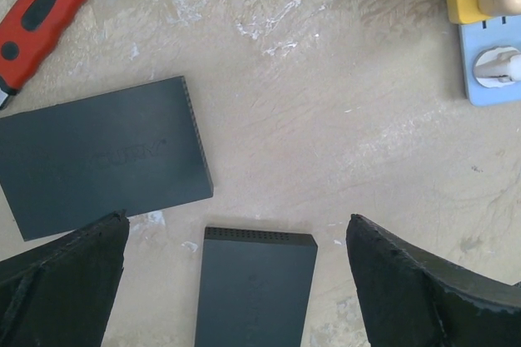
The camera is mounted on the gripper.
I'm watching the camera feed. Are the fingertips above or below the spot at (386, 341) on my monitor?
above
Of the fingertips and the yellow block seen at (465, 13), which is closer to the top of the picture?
the yellow block seen at (465, 13)
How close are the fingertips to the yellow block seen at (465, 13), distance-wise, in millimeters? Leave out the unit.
206
